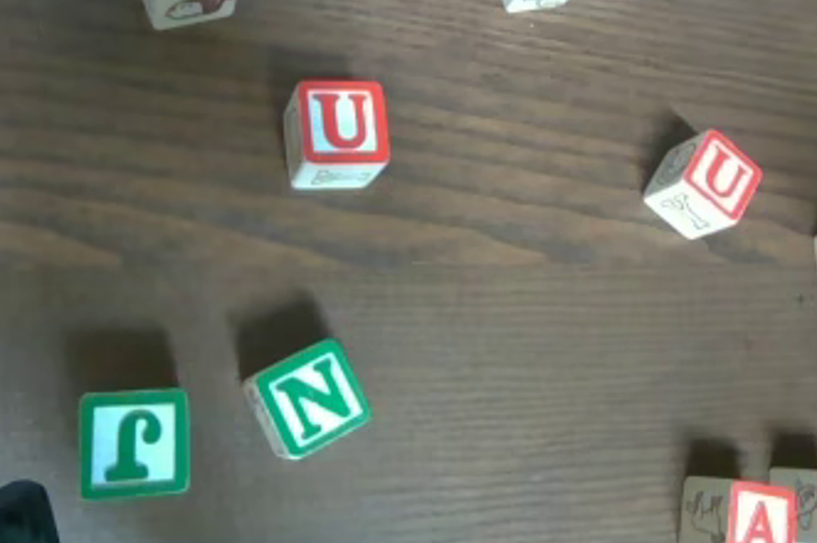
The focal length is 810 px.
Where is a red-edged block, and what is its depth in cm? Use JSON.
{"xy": [763, 504], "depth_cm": 30.0}
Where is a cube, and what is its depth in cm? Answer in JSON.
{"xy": [309, 396], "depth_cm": 25.2}
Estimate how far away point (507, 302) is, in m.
0.32
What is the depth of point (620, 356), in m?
0.33
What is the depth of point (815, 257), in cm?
37.3
